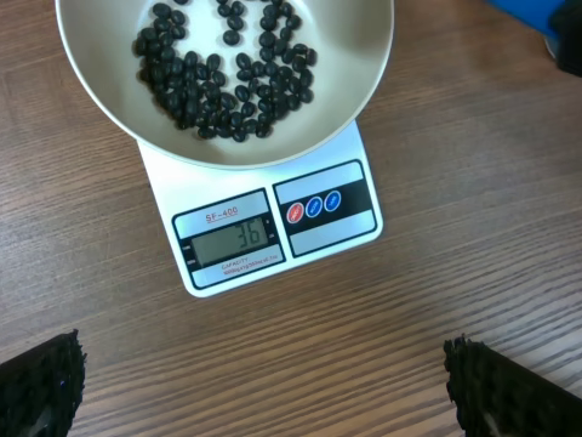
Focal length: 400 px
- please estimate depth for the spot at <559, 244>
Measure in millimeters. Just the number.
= 343
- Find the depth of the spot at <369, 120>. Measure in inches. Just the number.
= 12.4
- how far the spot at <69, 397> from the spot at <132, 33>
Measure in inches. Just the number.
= 8.8
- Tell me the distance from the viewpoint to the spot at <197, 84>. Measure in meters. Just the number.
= 0.243
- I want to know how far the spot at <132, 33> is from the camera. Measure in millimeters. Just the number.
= 241
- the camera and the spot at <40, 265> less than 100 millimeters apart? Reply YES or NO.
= NO
